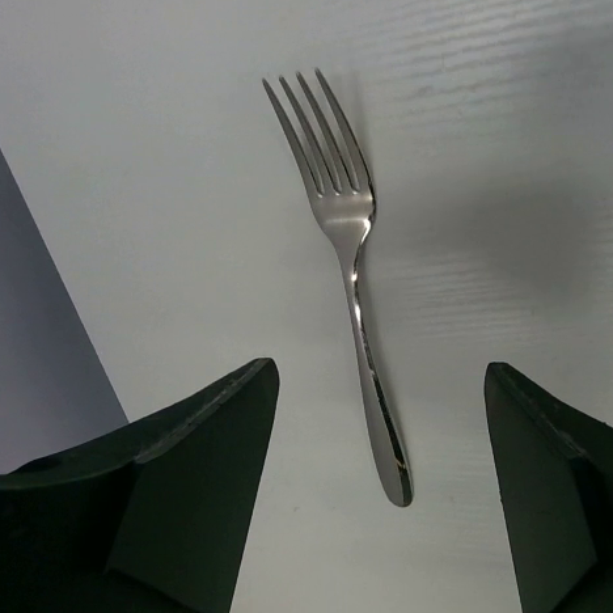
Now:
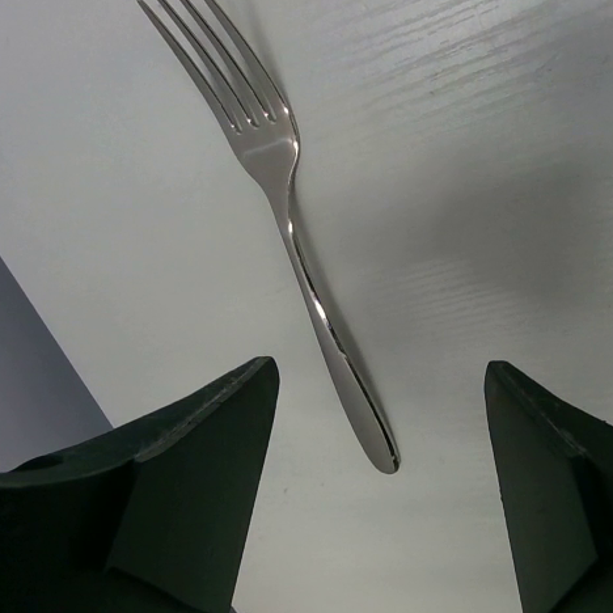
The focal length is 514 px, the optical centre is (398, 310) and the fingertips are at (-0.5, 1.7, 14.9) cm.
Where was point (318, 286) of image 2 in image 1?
[367, 325]
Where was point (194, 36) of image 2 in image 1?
[303, 111]
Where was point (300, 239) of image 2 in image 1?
[360, 289]
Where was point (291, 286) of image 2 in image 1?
[344, 328]
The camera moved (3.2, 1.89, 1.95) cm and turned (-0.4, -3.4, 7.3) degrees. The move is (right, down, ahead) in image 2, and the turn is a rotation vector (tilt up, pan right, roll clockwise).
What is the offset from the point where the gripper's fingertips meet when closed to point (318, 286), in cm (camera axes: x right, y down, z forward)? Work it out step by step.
Match in image 1: (367, 325)
Lens distortion: small
With the camera's turn undone = (367, 325) rotated by (0.4, 3.4, -7.3) degrees = (399, 323)
Shift in x = 399 - 318 = 81 px
Pixels from centre = 399 - 398 = 1 px
Depth = (focal length · move right - pixels from centre · move ahead) / shift = (514 · 3.2 - 1 · 1.95) / 81 = (1644.8 - 1.95) / 81 = 1642.85 / 81 = 20.3 cm
Right of the camera = (x - centre x) · depth / focal length = (318 - 398) · 20.3 / 514 = -3.2 cm
Down from the camera = (y - centre y) · depth / focal length = (286 - 310) · 20.3 / 514 = -0.9 cm
Offset = (right, down, depth) - fingertips = (-3.2, -0.9, 20.3) - (-0.5, 1.7, 14.9) = (-2.7, -2.6, 5.4) cm
Between the fingers? no
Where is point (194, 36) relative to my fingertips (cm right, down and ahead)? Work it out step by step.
Match in image 1: (303, 111)
Lens distortion: small
With the camera's turn undone = (303, 111) rotated by (0.4, 3.4, -7.3) degrees = (310, 121)
Shift in x = 310 - 194 = 116 px
Pixels from centre = 310 - 398 = -88 px
Depth = (focal length · move right - pixels from centre · move ahead) / shift = (514 · 3.2 - (-88) · 1.95) / 116 = (1644.8 - (-171.6)) / 116 = 1816.4 / 116 = 15.7 cm
Right of the camera ≈ -6.3 cm
Down from the camera ≈ -8.6 cm
Offset = (right, down, depth) - fingertips = (-6.3, -8.6, 15.7) - (-0.5, 1.7, 14.9) = (-5.8, -10.3, 0.8) cm
Between the fingers? no
